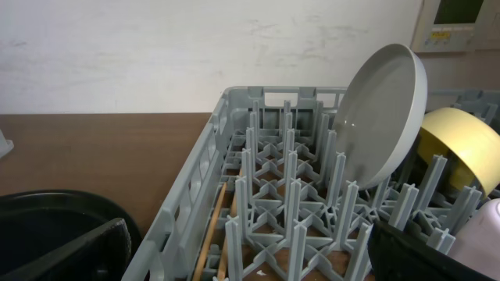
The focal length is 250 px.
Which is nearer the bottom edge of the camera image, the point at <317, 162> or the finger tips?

The finger tips.

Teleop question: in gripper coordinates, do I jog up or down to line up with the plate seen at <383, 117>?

Down.

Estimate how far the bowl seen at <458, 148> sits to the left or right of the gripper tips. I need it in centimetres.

22 cm right.

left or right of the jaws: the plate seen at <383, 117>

Right.

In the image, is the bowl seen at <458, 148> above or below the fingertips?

Above.

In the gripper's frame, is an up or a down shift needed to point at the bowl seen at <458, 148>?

Down.

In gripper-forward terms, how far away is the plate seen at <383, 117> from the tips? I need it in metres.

About 0.23 m.

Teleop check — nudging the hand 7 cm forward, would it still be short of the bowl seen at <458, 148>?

Yes.

